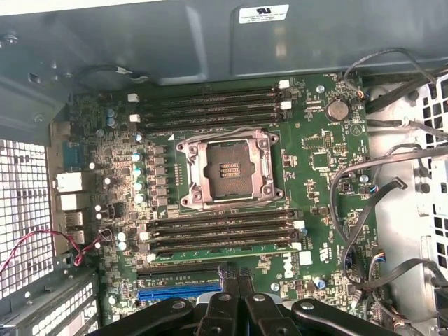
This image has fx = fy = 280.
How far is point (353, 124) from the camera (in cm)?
28.1
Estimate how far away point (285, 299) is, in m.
0.277
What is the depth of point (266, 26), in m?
0.190
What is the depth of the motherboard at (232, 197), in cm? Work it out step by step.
True size ≈ 25.9 cm
Endpoints: (61, 203), (328, 195)
Apparent size = √((328 - 61)² + (203 - 195)²) = 267 px
Depth = focal length · true size / apparent size = 280 · 25.9 / 267 = 27.2 cm
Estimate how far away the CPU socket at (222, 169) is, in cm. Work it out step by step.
True size ≈ 8.3 cm
Endpoints: (188, 172), (271, 165)
Apparent size = √((271 - 188)² + (172 - 165)²) = 83 px
Depth = focal length · true size / apparent size = 280 · 8.3 / 83 = 28.0 cm
